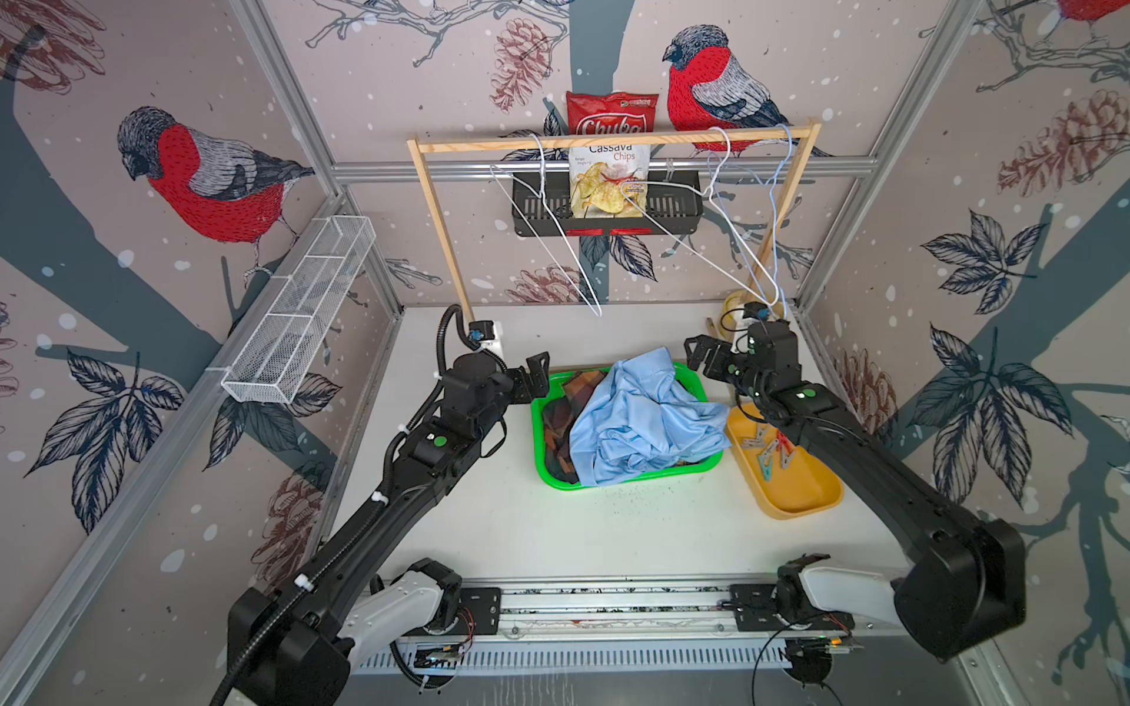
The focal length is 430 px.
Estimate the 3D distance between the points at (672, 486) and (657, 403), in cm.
18.3
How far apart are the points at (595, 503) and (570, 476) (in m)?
0.118
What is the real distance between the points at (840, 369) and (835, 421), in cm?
68.6
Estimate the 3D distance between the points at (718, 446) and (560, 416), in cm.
33.0
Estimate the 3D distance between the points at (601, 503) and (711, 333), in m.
0.545
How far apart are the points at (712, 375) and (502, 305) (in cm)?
71.6
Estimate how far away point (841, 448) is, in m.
0.517
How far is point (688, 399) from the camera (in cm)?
92.2
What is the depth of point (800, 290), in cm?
125.5
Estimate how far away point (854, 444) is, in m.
0.512
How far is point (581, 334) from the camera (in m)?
1.163
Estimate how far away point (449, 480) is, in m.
0.538
